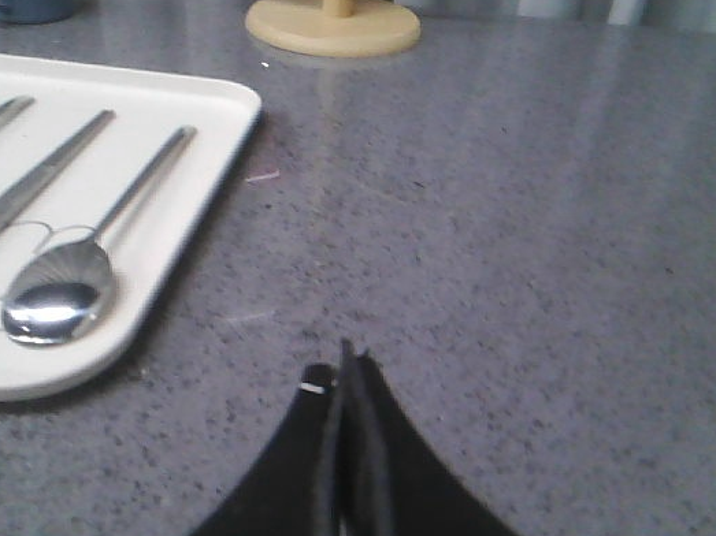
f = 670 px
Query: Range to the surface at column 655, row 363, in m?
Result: 0.260 m.
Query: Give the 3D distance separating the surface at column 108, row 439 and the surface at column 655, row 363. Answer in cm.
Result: 19.5 cm.
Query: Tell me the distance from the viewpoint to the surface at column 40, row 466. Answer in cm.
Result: 20.1 cm.
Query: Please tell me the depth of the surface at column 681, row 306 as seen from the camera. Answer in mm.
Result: 290 mm.
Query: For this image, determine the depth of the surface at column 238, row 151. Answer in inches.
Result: 14.6 in.
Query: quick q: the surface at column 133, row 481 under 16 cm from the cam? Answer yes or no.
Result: No.
